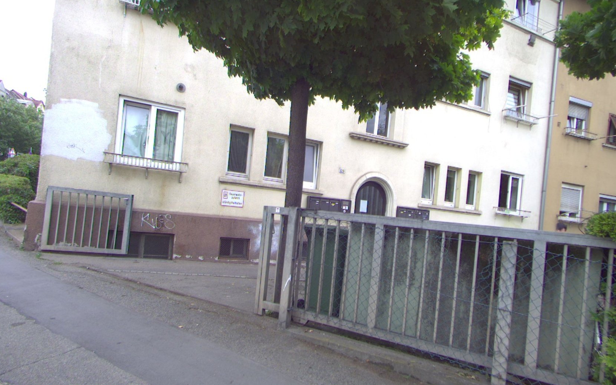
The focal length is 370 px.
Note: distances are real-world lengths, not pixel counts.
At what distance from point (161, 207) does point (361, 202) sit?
4839 millimetres

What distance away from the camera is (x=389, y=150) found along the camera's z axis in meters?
9.70

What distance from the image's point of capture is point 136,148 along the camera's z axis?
745 centimetres

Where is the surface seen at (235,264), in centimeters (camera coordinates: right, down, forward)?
(-157, 150, 787)

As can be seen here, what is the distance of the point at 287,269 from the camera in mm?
8090

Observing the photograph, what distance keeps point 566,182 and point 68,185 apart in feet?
48.2

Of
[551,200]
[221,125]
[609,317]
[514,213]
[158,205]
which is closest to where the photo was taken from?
[609,317]

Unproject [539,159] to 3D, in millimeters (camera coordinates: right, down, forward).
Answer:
(7815, -1054, 12203)

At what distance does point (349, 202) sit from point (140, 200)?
4.69 m

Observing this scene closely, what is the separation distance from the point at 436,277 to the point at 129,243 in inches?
243

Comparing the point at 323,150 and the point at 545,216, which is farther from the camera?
the point at 545,216

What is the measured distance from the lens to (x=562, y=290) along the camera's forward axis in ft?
9.10

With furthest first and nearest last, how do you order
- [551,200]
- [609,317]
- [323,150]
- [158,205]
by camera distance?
[551,200] > [323,150] > [158,205] > [609,317]

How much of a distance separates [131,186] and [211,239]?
1.85m

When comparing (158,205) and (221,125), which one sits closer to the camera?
(158,205)

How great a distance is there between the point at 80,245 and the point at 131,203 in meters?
1.15

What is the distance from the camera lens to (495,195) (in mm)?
11355

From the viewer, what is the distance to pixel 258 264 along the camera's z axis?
8.14m

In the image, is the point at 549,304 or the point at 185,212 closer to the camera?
the point at 549,304

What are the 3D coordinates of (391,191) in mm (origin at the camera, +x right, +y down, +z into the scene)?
(2225, -28, 9713)

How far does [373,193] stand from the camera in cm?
1108

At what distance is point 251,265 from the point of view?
26.4 feet

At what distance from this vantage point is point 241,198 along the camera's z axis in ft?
26.6
